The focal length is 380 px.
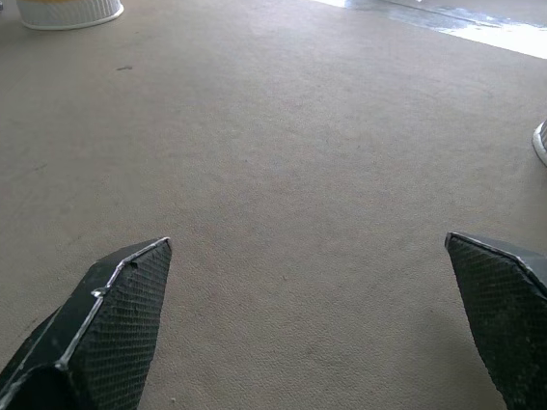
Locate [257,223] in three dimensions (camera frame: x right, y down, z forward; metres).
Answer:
(-0.005, 0.006, 0.128)

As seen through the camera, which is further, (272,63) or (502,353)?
(272,63)

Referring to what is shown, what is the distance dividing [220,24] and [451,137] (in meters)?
0.182

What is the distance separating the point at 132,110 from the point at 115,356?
5.57 inches

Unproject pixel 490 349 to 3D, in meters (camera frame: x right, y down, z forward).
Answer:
(0.045, 0.030, 0.078)

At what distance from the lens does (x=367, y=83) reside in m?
0.200

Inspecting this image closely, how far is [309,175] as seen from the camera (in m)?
0.146

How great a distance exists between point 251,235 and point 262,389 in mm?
48

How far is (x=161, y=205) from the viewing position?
135 millimetres

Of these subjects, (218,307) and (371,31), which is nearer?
(218,307)

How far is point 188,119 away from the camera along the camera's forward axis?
0.578 ft

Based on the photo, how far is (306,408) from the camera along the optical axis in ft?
0.285

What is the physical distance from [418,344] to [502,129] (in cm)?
11.9

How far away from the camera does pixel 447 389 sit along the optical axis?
88 mm

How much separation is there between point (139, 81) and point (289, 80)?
0.081 meters

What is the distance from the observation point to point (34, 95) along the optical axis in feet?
0.642

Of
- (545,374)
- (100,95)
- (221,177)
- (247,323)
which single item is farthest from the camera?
(100,95)

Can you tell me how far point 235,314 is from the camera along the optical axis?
4.11 inches

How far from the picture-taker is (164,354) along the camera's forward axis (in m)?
0.096

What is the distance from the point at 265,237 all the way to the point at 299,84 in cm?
10.7

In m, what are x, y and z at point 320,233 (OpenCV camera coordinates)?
(0.015, 0.009, 0.124)

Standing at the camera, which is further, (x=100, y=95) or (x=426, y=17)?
(x=426, y=17)

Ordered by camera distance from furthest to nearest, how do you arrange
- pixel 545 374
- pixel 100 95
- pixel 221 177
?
pixel 100 95 → pixel 221 177 → pixel 545 374
